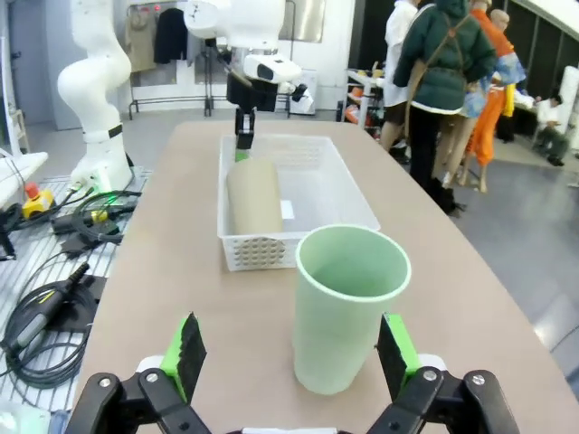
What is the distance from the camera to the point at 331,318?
0.22 meters

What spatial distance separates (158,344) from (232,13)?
469 mm

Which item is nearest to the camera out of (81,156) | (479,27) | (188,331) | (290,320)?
(188,331)

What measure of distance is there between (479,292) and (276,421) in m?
0.35

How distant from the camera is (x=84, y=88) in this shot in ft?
1.99

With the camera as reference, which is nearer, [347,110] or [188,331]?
[188,331]

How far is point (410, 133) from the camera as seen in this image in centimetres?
190.1

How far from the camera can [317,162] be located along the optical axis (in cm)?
65.5

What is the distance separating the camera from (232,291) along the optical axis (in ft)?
1.36

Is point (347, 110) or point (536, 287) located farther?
point (347, 110)

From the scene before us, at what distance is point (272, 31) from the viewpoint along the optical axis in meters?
0.45

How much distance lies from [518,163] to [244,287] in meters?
4.34

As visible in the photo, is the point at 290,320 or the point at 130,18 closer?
the point at 290,320

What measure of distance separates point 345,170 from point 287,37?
3.70 metres

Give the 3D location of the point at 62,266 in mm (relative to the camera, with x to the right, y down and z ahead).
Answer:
(-506, 83, 602)

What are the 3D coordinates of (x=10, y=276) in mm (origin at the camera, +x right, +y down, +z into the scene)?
(-648, 110, 552)

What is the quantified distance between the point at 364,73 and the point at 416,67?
55.71 inches

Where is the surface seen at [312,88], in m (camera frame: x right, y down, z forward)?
(0.258, -1.683, 3.683)

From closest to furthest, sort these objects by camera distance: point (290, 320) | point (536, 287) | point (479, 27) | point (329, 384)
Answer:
point (329, 384) < point (290, 320) < point (479, 27) < point (536, 287)

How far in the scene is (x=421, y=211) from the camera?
0.61 metres

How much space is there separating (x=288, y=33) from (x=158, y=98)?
5.782 ft

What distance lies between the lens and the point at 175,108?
374.2cm

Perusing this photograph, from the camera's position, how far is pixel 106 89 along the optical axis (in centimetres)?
68.6
